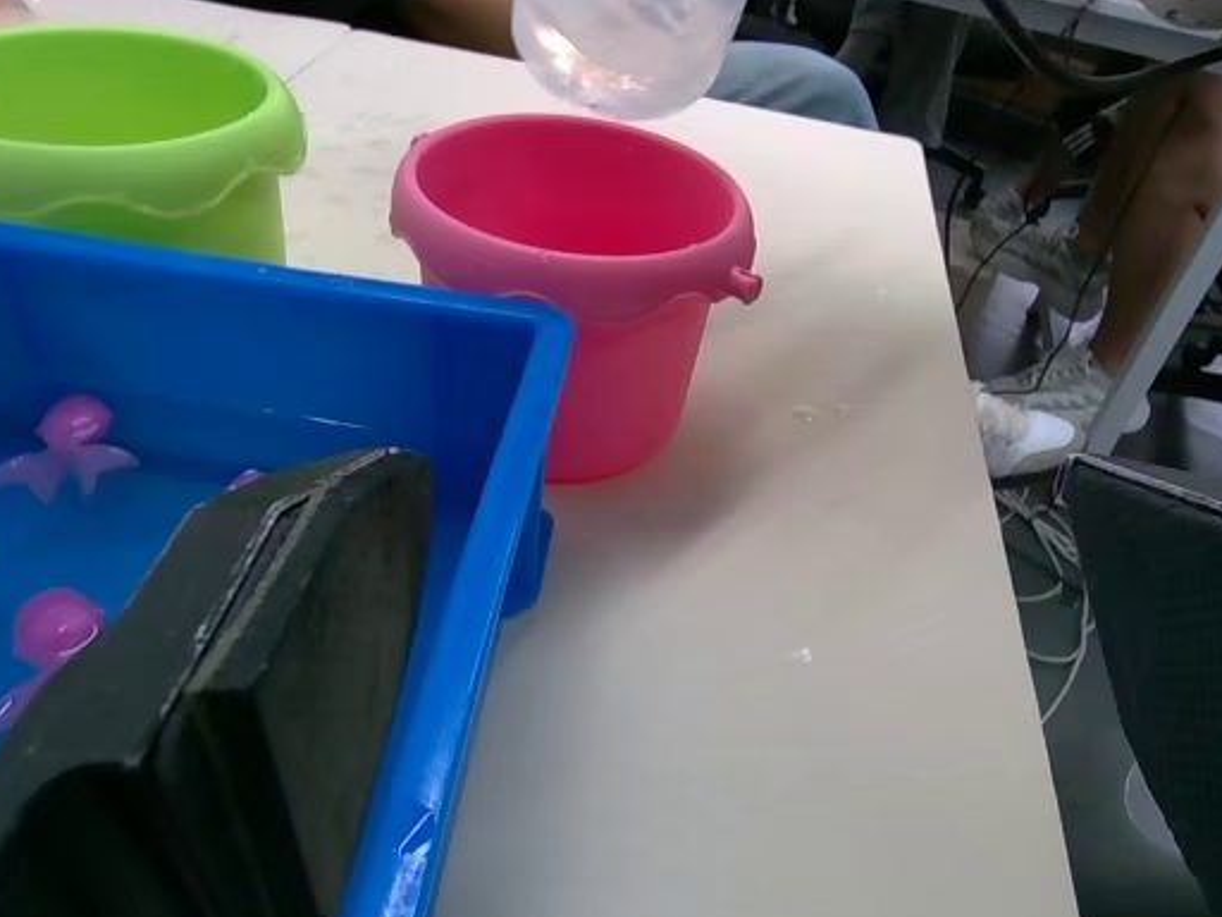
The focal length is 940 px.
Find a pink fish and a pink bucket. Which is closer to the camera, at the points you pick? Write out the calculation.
Pink fish: at (72, 431), depth ≈ 27.9 cm
Pink bucket: at (597, 220), depth ≈ 36.0 cm
Comparison: 27.9 < 36.0
Closer: pink fish
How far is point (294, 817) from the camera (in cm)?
6.3
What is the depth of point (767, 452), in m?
0.368
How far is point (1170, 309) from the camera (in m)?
1.337
